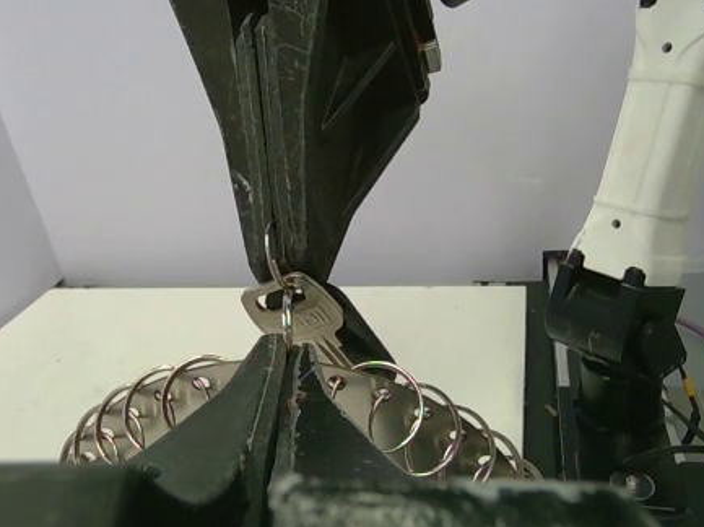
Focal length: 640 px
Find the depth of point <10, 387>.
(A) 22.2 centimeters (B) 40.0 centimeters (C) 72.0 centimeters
C

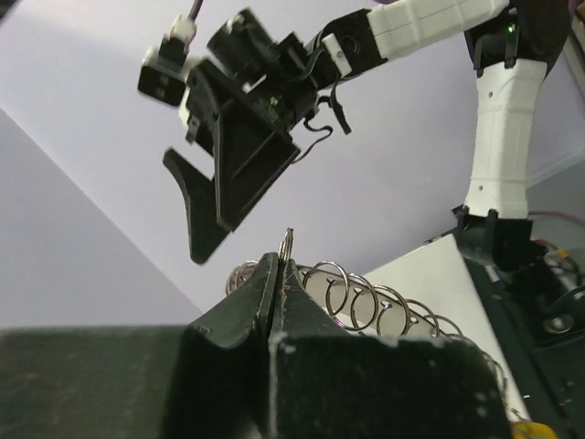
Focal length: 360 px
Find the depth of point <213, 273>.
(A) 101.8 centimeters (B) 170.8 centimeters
A

